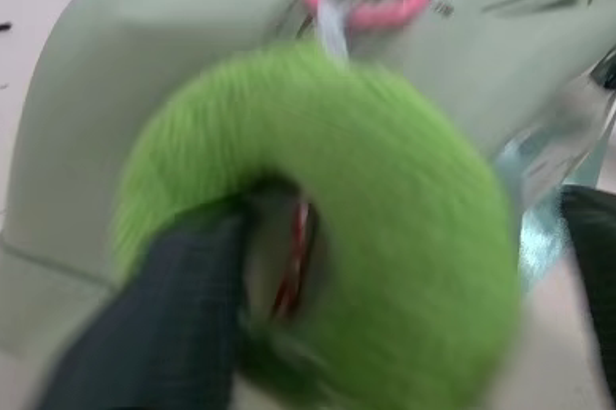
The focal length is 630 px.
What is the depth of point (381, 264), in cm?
8.3
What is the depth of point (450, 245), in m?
0.080
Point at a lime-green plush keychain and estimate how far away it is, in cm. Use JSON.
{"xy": [404, 340], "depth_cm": 8.1}
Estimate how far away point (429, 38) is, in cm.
12.5
